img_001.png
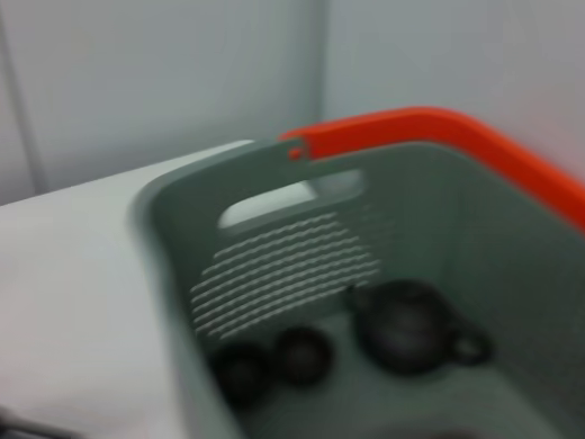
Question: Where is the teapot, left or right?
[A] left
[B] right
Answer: B

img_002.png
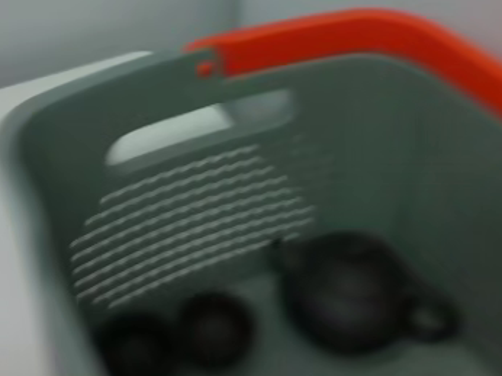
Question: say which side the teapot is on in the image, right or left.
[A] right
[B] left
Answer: A

